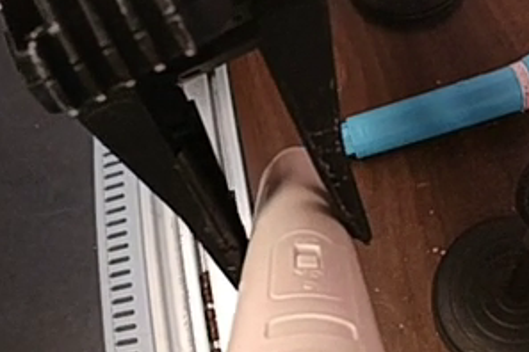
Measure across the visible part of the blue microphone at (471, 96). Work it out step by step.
Physical size ≈ 3.5 cm
Edge pixels: (466, 79), (479, 125)
Size in pixels = √((479 − 466)² + (125 − 79)²) = 48 px
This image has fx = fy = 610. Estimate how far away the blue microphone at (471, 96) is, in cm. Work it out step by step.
Depth = focal length × physical size / size in pixels = 610 × 3.5 / 48 = 44.5 cm
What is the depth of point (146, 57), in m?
0.088
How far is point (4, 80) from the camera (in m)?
0.573
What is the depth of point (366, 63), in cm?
50.2
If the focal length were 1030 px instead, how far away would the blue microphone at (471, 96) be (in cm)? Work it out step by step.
Depth = focal length × physical size / size in pixels = 1030 × 3.5 / 48 = 75.1 cm
